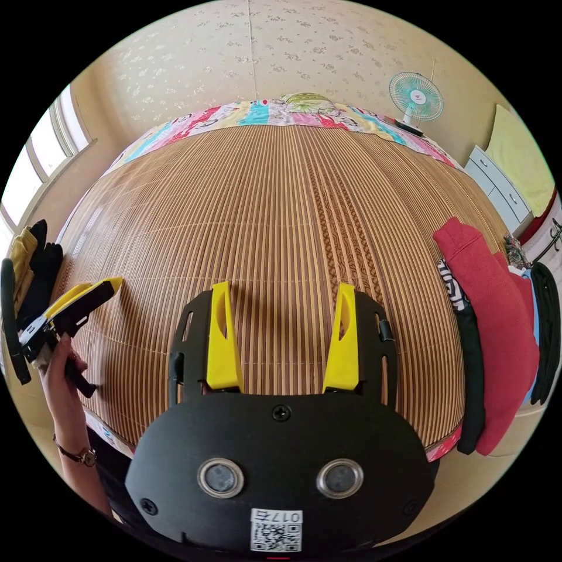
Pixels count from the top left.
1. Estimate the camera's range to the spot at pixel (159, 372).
129 millimetres.
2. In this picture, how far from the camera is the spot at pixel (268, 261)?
179 millimetres.
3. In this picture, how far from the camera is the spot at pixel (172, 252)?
190 millimetres.
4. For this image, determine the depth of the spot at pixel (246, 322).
152 millimetres.
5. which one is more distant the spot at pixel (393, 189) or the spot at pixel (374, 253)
The spot at pixel (393, 189).
